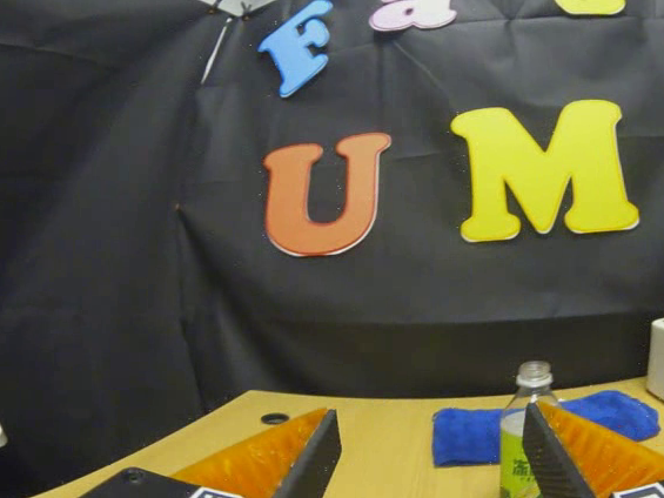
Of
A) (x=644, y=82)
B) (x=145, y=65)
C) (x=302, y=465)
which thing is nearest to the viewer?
(x=302, y=465)

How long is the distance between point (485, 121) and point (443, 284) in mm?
373

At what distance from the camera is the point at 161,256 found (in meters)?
0.869

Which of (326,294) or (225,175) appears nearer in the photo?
(326,294)

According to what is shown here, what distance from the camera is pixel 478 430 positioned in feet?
1.486

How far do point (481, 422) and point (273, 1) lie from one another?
1.396 meters

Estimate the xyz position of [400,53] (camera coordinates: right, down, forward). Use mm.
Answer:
(130, -522, 763)

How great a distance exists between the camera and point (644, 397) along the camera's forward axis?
42.0 centimetres

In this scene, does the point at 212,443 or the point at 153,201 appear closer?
the point at 212,443

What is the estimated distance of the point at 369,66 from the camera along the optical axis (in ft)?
2.604

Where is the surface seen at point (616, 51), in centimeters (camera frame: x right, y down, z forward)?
(57.2, -51.0, 52.9)

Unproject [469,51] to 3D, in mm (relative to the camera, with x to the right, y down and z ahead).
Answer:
(270, -502, 681)

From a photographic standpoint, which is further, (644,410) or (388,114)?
(388,114)

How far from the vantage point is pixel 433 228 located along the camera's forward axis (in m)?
0.681

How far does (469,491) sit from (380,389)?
1.279ft

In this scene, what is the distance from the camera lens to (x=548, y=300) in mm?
571

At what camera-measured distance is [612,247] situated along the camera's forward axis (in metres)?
0.528

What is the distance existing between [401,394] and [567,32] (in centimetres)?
96.3

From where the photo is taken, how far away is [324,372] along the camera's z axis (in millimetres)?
753

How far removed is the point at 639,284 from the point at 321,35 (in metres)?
1.018

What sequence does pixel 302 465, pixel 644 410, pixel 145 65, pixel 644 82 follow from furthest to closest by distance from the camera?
pixel 145 65 → pixel 644 82 → pixel 644 410 → pixel 302 465

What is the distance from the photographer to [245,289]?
0.842 m

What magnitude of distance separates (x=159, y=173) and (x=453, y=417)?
35.55 inches
